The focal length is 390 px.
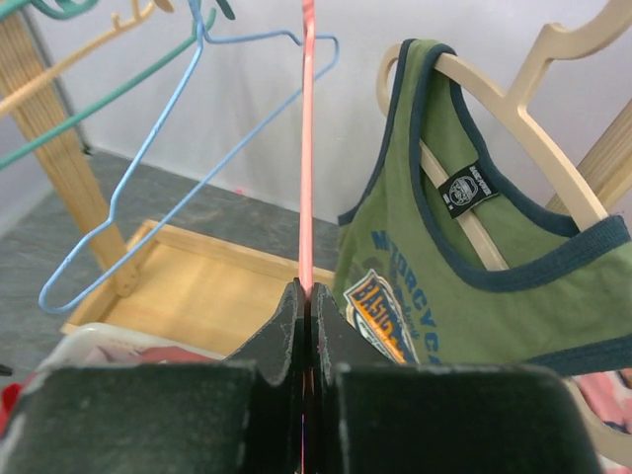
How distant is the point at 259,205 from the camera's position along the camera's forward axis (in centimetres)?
82.6

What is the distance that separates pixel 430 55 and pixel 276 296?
469 millimetres

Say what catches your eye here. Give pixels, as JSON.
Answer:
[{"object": "beige hanger", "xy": [514, 109]}, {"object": "pink hanger", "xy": [306, 148]}]

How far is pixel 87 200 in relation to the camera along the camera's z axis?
0.498 metres

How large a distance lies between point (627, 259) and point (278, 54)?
547 mm

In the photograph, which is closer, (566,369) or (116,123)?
(566,369)

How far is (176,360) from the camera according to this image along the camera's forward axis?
1.507 ft

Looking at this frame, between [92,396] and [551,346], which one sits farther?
[551,346]

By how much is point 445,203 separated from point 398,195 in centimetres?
9.8

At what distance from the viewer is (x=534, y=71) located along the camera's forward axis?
24.3 centimetres

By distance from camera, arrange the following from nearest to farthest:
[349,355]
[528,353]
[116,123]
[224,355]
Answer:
[349,355]
[528,353]
[224,355]
[116,123]

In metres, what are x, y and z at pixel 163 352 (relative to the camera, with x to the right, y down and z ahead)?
(-0.184, 0.139, 0.468)

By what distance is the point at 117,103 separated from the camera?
79.2cm

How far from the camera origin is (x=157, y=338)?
1.677ft

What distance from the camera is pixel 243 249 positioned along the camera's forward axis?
2.263ft

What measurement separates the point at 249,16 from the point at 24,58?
32.0 cm

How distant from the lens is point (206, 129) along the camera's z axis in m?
0.766

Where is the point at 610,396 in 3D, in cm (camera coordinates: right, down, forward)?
(39.7, 21.3, 51.2)
